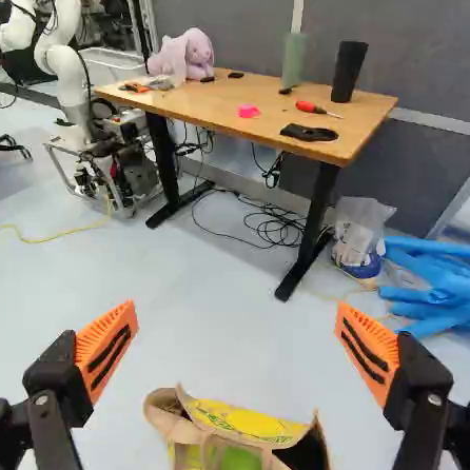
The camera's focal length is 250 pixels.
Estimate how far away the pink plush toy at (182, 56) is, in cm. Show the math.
Real span ≈ 25.7 cm
Opposite edges: (148, 65), (211, 49)
Span in pixels = √((211 − 148)² + (65 − 49)²) = 65 px
Distance from the camera = focal length × real span / span in pixels = 250 × 25.7 / 65 = 98.8 cm
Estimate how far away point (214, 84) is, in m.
1.032
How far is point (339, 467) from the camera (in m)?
0.747
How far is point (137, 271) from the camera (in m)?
1.266
